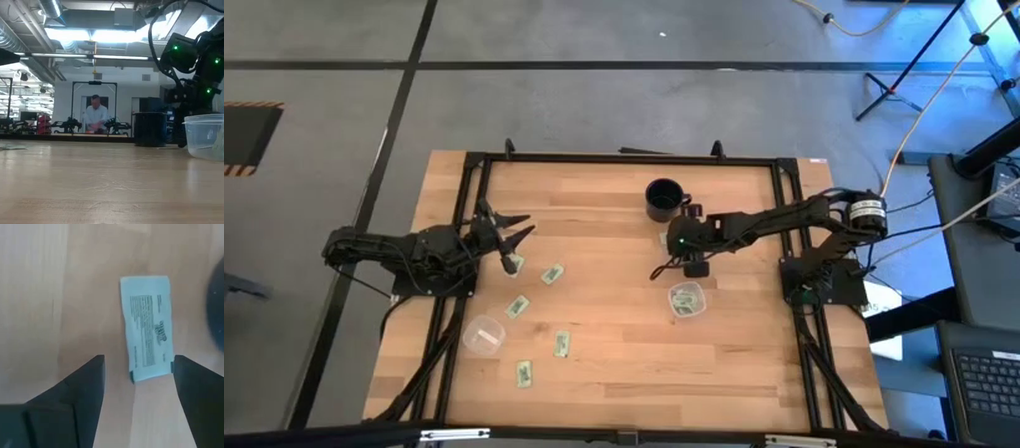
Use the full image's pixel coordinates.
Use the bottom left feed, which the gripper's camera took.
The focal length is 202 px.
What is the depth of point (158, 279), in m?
0.126
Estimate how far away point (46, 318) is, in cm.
10.3
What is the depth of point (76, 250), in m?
0.105
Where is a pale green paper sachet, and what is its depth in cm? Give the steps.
Location: (148, 333)
Endpoints: (144, 276), (151, 378)
Apparent size = √((151 - 144)² + (378 - 276)²) = 102 px
Physical size ≈ 6.4 cm
Depth = focal length × physical size / apparent size = 202 × 6.4 / 102 = 12.7 cm
